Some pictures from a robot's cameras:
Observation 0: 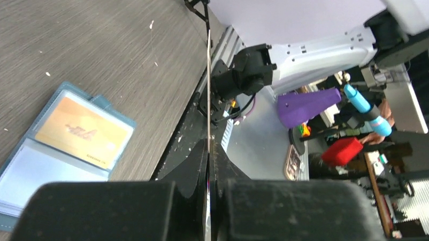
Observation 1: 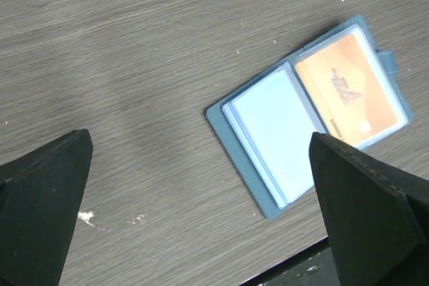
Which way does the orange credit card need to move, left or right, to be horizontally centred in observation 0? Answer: right
